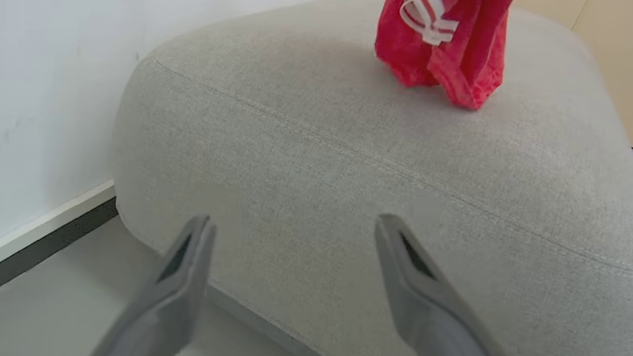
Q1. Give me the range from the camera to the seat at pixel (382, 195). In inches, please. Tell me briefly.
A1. Somewhere near 12.7 in.

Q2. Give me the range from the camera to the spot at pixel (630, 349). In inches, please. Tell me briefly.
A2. It's roughly 11.8 in from the lens.

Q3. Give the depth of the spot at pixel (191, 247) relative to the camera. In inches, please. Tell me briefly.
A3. It's about 3.5 in away.

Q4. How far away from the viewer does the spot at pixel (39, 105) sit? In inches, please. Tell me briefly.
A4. Roughly 17.2 in from the viewpoint.

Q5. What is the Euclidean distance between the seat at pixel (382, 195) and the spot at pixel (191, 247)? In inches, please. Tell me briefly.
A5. Looks like 9.7 in.

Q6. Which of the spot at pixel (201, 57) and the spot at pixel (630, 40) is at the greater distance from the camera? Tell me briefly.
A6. The spot at pixel (630, 40) is further.

